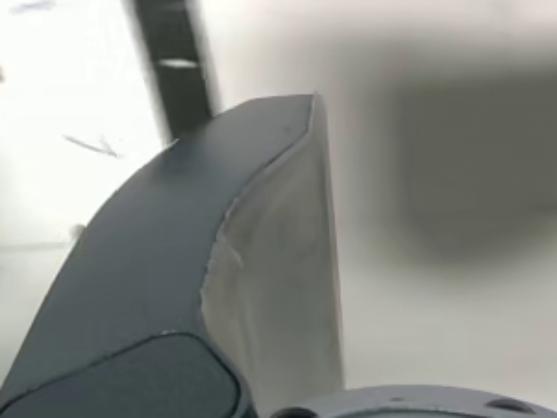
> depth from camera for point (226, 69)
9.0 in
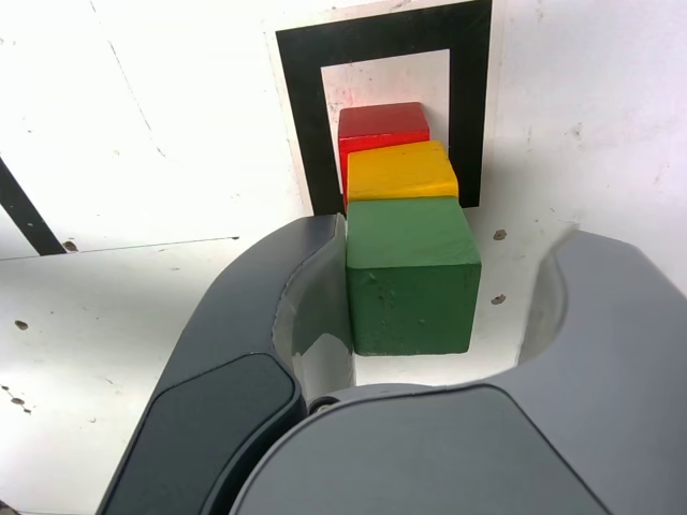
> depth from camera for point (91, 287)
11.6 in
